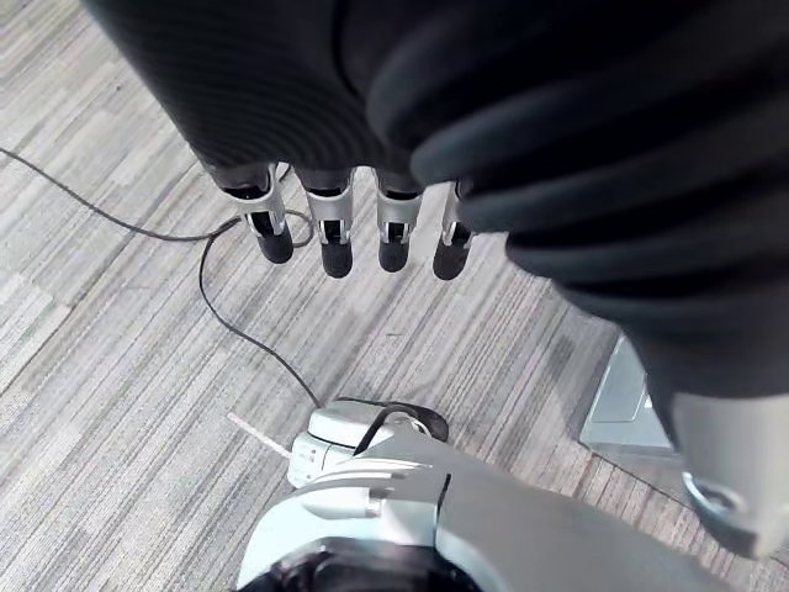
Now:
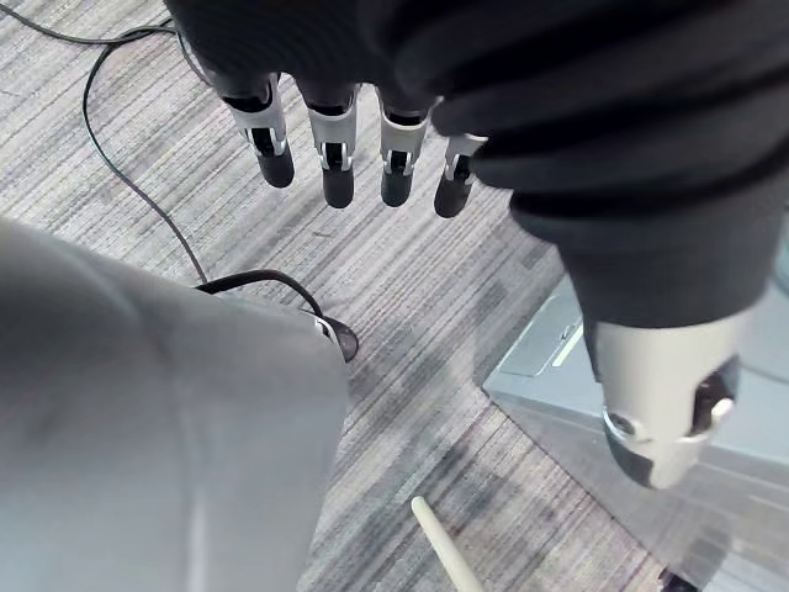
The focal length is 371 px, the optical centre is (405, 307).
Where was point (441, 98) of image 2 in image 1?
on the gripper
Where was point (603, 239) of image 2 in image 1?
on the gripper
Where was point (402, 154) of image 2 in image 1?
moved
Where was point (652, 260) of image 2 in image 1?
on the gripper
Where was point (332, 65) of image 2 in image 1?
on the gripper
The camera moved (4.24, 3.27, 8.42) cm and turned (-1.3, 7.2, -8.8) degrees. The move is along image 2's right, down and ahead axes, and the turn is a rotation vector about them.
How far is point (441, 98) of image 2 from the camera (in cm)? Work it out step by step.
Match in image 1: it moves with the camera, so can't triangulate
Depth by eye ≈ 6.5 cm
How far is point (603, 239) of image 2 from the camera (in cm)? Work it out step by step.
Match in image 1: it moves with the camera, so can't triangulate
Depth by eye ≈ 6.7 cm
